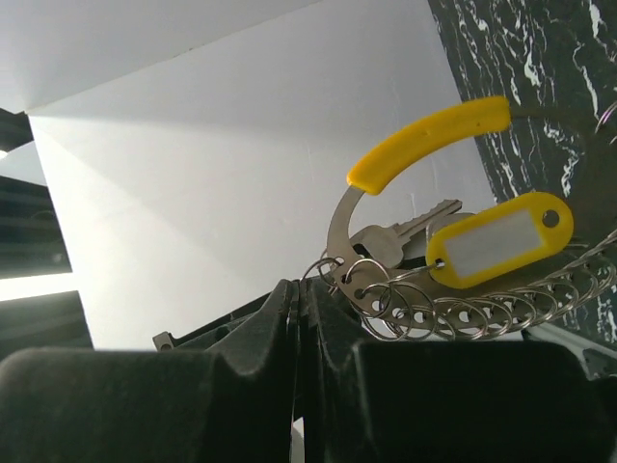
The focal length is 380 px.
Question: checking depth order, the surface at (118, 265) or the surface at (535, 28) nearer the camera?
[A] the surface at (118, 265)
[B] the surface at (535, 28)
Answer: B

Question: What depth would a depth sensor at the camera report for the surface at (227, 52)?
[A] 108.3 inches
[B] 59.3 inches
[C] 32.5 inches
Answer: C

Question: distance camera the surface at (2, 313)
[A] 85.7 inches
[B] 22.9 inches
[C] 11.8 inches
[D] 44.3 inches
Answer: A

